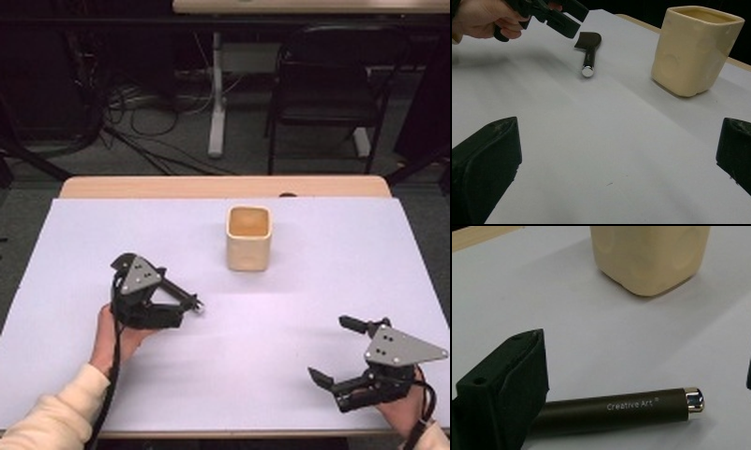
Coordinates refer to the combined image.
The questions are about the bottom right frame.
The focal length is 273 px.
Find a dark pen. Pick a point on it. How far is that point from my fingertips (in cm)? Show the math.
Where the fingertips would meet: pixel (655, 349), depth ≈ 11.2 cm
Dark pen: pixel (616, 411), depth ≈ 14.8 cm
Ahead = object depth - fingertip depth = 14.8 - 11.2 = 3.6 cm
Right of the fingertips ≈ -1.8 cm
Down from the fingertips ≈ 3.4 cm
Straight-line distance = √(ahead² + right² + down²) = √(3.6² + (-1.8)² + 3.4²) = 5.3 cm
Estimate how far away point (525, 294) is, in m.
0.242
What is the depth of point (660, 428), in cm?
16.0
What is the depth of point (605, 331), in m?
0.212
